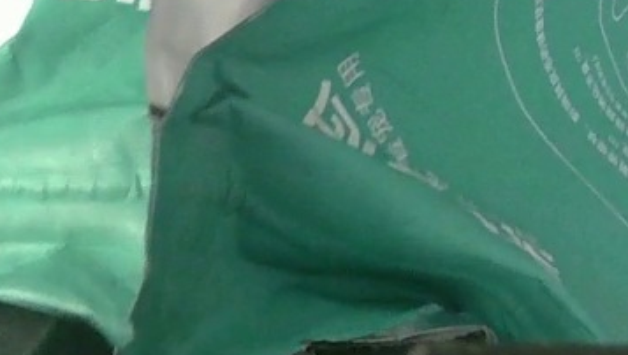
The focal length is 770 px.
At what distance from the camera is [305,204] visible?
93 mm

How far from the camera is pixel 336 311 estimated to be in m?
0.09

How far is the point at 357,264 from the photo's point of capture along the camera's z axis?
9.7 cm

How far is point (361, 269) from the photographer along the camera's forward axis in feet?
0.32

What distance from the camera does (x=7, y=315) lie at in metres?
0.08
